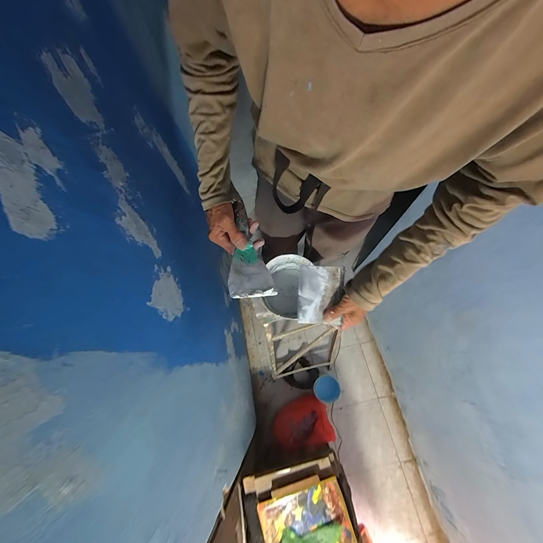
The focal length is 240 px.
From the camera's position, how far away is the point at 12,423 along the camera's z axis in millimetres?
243

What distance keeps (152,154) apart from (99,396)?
30.70 inches

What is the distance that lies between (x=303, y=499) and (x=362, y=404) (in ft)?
3.532

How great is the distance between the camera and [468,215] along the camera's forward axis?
35.1 centimetres

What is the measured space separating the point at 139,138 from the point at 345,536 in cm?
156.8

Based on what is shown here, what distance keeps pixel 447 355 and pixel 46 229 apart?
4.913 feet

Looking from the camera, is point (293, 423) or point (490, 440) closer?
point (490, 440)

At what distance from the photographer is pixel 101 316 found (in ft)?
1.541

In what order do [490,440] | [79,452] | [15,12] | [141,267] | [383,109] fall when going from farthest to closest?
1. [490,440]
2. [141,267]
3. [15,12]
4. [79,452]
5. [383,109]

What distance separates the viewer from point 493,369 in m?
0.909

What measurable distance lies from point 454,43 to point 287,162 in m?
0.287

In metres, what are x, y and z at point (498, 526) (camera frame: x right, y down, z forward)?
(0.966, 1.084, 1.038)

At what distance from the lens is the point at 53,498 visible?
269 millimetres

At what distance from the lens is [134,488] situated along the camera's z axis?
39.9cm

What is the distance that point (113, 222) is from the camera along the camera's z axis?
20.00 inches

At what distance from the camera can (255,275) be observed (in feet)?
1.480

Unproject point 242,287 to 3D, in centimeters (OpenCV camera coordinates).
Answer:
(-5.0, 2.8, 42.4)

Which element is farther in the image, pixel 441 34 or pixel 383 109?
pixel 383 109

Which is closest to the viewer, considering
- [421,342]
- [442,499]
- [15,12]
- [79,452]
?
[79,452]

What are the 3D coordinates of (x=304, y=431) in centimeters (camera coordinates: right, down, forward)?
(21.3, 104.4, 159.4)

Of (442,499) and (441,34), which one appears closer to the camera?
(441,34)

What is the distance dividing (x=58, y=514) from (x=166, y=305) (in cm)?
44.7

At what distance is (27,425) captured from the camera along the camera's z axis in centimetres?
25.8
